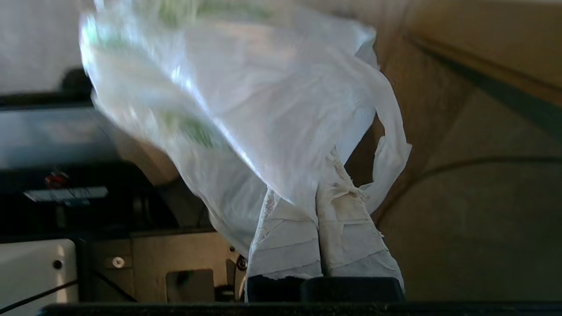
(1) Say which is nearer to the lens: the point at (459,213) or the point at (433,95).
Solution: The point at (433,95).
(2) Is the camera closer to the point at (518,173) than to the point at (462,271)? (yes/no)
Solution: Yes.
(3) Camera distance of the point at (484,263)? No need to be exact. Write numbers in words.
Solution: Eighty-six centimetres.
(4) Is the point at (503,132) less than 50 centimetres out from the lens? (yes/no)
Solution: No.
